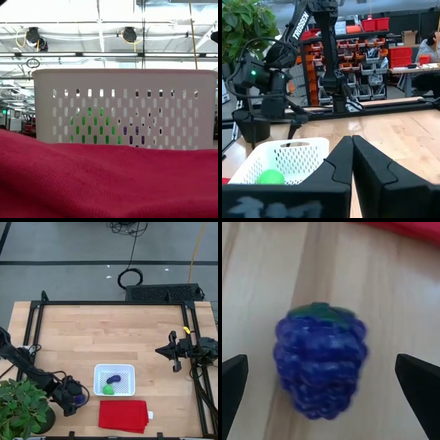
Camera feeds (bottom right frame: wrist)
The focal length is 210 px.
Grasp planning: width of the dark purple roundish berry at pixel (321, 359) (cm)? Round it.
Roughly 4 centimetres.
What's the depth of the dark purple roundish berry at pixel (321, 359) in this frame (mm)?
90 millimetres or so.
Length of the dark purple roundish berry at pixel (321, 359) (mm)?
I make the dark purple roundish berry at pixel (321, 359) about 59 millimetres.
